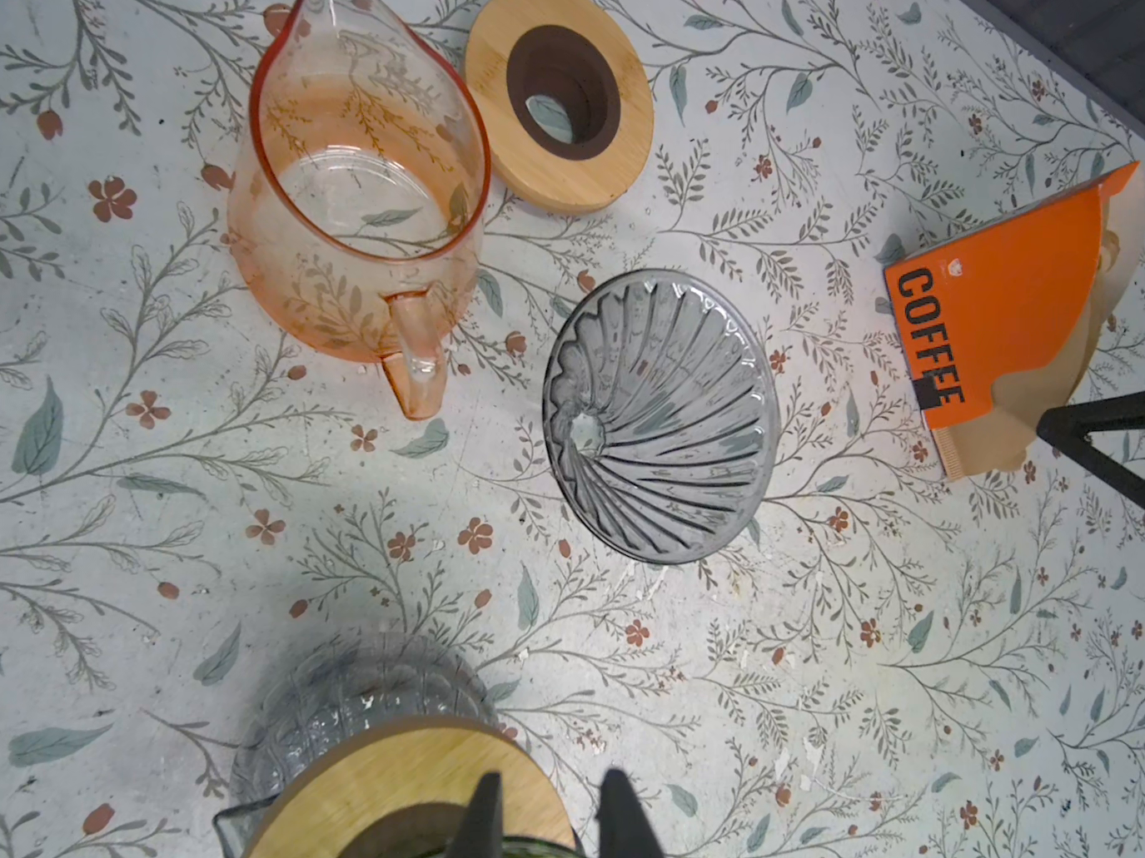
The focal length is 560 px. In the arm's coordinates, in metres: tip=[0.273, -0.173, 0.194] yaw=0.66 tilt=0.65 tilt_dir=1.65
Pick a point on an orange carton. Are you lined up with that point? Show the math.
Orange carton: at (1008, 299)
Where the gripper would land, going straight down: (400, 631)
Error right in the picture ≈ 0.340 m
Error up in the picture ≈ 0.166 m
Picture right, in the arm's axes = (cos(yaw), sin(yaw)) = (cos(0.66), sin(0.66)) = (0.790, 0.613)
Picture up, in the arm's axes = (-sin(yaw), cos(yaw)) = (-0.613, 0.790)
Move = error right · picture right + error up · picture up = 0.340 · (0.790, 0.613) + 0.166 · (-0.613, 0.790) = (0.167, 0.340) m
New position = tip + move = (0.273, -0.173) + (0.167, 0.340) = (0.440, 0.167) m
Length of the move = √(0.167² + 0.340²) = 0.379 m
Lined up (within 0.02 m)? 0.379 ≥ 0.02, so no
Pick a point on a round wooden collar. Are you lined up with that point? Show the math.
Round wooden collar: at (408, 770)
Where the gripper would land, going straight down: (400, 631)
Error right in the picture ≈ -0.010 m
Error up in the picture ≈ -0.020 m
Picture right, in the arm's axes = (cos(yaw), sin(yaw)) = (cos(0.66), sin(0.66)) = (0.790, 0.613)
Picture up, in the arm's axes = (-sin(yaw), cos(yaw)) = (-0.613, 0.790)
Move = error right · picture right + error up · picture up = -0.010 · (0.790, 0.613) + (-0.020) · (-0.613, 0.790) = (0.004, -0.022) m
New position = tip + move = (0.273, -0.173) + (0.004, -0.022) = (0.277, -0.195) m
Length of the move = √(0.004² + (-0.022)²) = 0.022 m
Lined up (within 0.02 m)? 0.022 ≥ 0.02, so no
